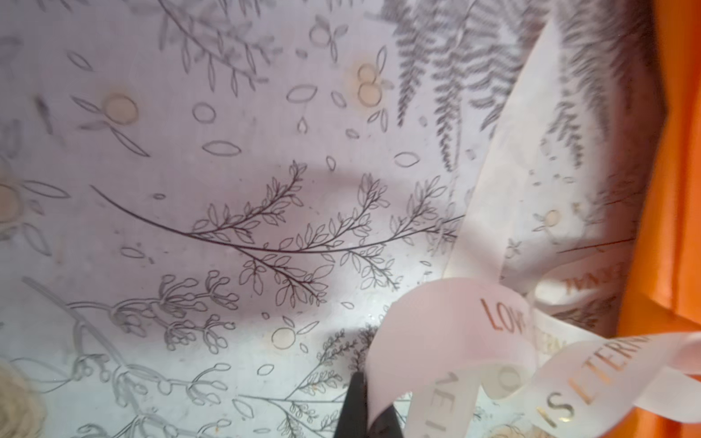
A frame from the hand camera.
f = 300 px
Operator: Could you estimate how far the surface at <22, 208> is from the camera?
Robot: 9.3 centimeters
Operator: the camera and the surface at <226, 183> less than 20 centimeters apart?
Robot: Yes
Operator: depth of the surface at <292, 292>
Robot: 11.7 centimeters
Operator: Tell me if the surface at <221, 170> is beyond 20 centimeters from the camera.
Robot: No
